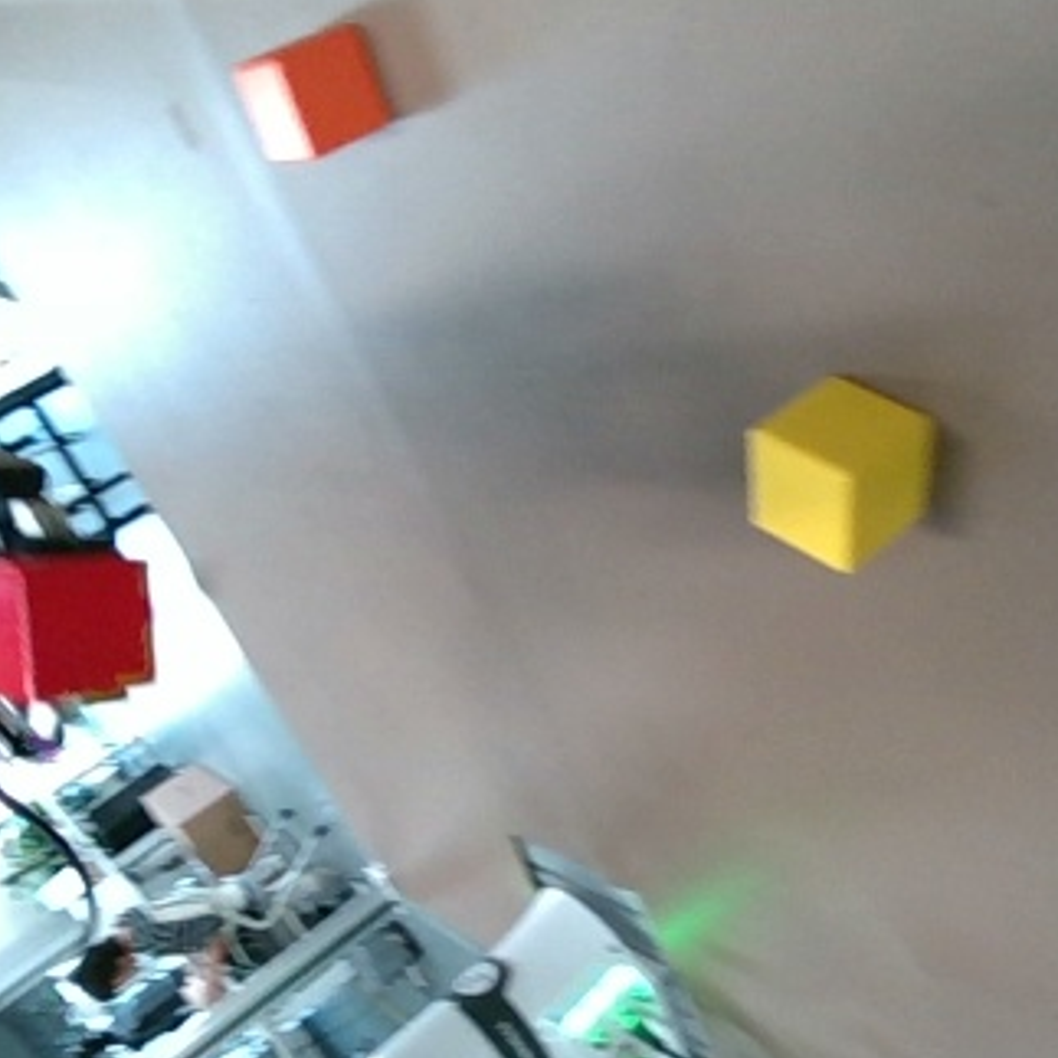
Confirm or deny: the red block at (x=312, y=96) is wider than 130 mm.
no

